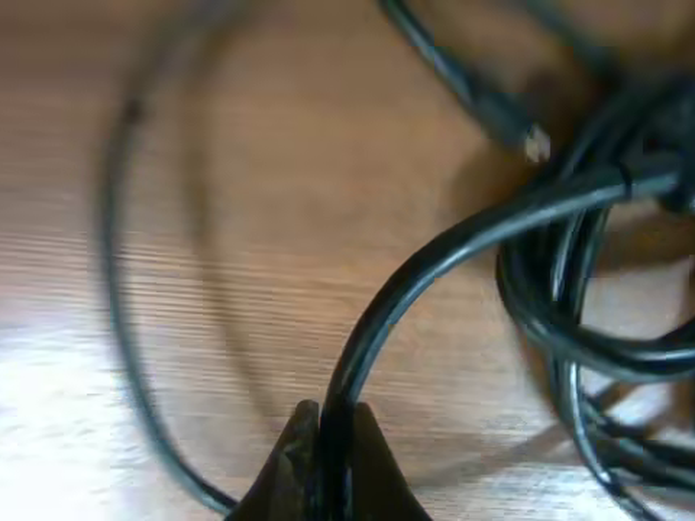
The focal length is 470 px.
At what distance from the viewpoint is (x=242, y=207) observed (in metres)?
0.148

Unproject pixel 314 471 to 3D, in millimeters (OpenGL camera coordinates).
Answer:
(-5, -30, -67)

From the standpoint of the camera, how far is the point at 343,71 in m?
0.138

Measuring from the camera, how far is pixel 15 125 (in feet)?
0.481

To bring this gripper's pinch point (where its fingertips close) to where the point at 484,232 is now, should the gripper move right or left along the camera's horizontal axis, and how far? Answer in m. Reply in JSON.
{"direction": "right", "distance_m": 0.030}

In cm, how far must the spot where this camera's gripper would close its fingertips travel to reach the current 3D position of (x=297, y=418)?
1.4

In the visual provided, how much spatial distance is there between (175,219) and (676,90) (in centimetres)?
14.6

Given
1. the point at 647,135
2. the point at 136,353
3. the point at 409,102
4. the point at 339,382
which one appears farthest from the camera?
the point at 136,353

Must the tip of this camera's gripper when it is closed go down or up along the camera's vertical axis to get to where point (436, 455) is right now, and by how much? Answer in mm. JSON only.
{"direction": "down", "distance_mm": 34}

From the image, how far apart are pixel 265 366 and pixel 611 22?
14.8 cm

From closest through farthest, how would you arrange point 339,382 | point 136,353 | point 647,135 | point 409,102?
point 339,382 → point 647,135 → point 409,102 → point 136,353

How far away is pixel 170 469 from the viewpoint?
0.558 feet

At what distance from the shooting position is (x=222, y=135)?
144 millimetres

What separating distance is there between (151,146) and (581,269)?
0.132 m

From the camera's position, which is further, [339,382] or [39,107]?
[39,107]

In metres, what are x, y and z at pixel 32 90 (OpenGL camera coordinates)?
(-0.098, 0.053, -0.144)

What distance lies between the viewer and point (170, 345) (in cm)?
16.0

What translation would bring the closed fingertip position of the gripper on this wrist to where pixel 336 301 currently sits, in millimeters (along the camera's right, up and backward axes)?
(-2, 20, -58)

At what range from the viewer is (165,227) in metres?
0.151

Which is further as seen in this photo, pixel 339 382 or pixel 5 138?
pixel 5 138

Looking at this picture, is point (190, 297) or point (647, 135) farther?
point (190, 297)

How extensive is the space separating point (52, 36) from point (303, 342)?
4.81 inches

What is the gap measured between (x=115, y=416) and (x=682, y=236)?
7.79 inches

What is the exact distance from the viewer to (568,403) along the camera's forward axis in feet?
0.477

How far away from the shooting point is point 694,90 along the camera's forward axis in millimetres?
119

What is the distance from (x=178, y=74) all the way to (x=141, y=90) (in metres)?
0.013

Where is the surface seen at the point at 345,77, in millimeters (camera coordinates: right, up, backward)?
(-1, 54, -138)
